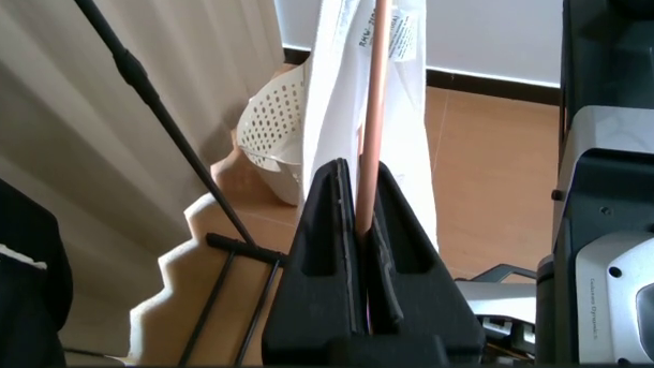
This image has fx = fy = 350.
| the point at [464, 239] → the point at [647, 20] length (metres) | 0.890 |
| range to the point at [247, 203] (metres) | 1.319 |
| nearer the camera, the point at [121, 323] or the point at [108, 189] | point at [108, 189] |
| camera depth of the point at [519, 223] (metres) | 1.147 |
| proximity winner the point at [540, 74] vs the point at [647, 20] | point at [647, 20] |
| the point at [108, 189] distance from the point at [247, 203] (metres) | 0.521 |
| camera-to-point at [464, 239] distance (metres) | 1.150 |
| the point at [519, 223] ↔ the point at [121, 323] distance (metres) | 1.301 |
